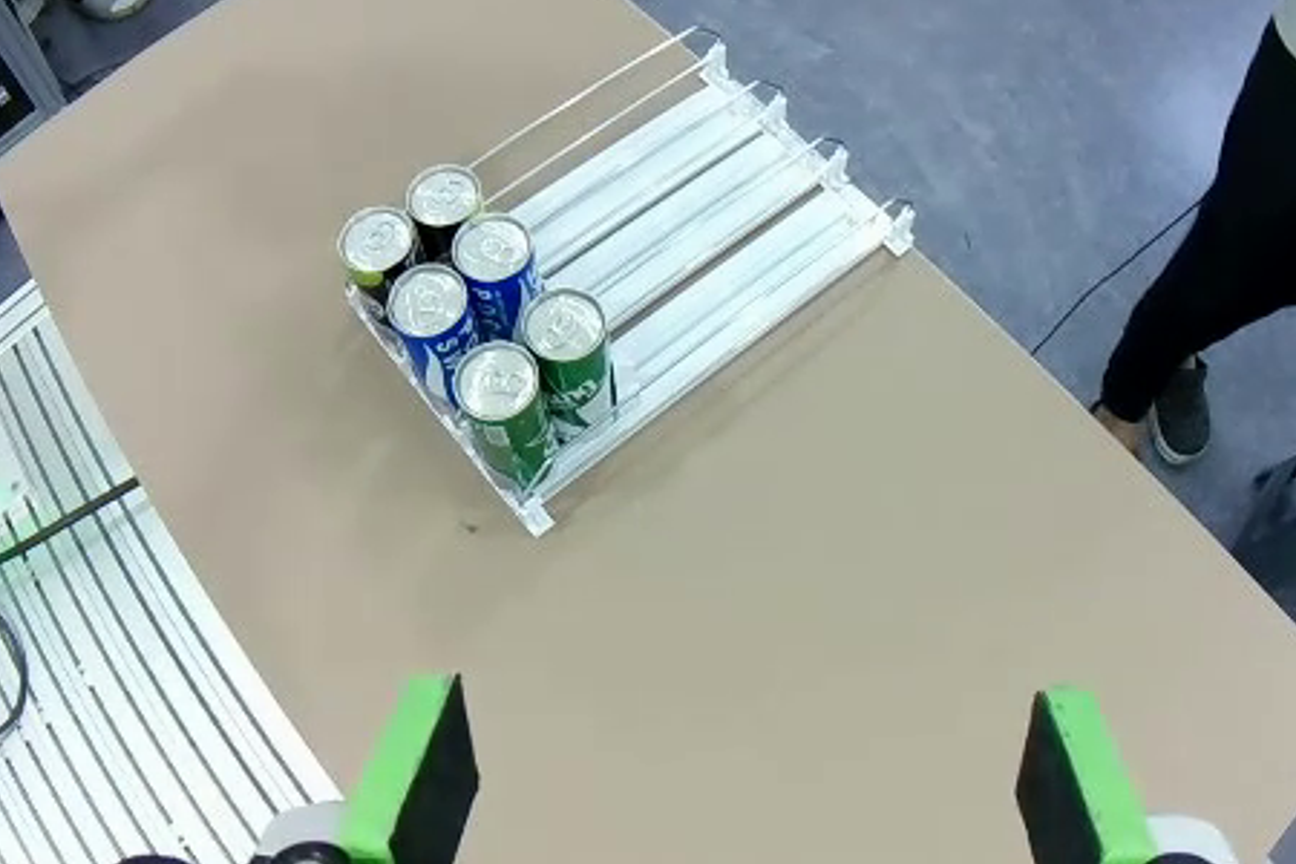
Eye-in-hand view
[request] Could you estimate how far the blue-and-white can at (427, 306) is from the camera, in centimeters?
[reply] approximately 62.2 centimeters
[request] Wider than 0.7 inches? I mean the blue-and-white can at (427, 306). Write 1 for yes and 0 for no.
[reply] 1
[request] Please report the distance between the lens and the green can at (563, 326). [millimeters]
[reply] approximately 622 millimeters
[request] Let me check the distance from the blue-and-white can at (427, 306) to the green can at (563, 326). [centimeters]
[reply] approximately 8.7 centimeters
